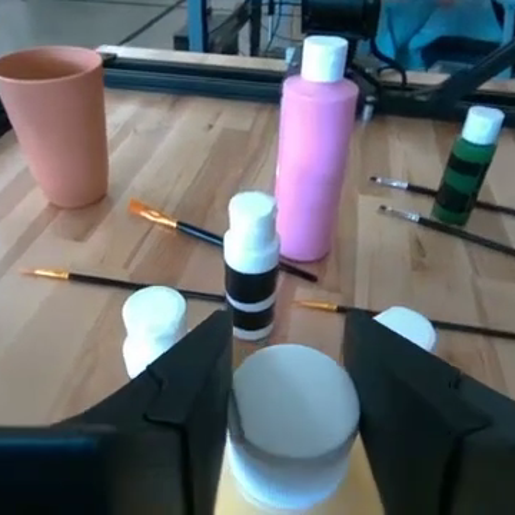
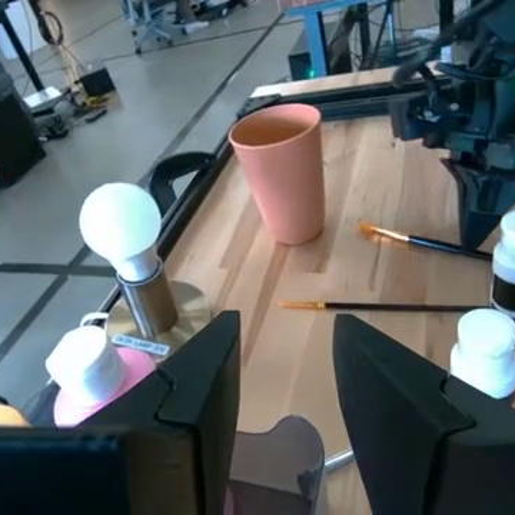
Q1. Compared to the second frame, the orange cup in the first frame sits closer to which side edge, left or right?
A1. Left.

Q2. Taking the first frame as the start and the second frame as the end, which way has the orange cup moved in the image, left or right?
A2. Right.

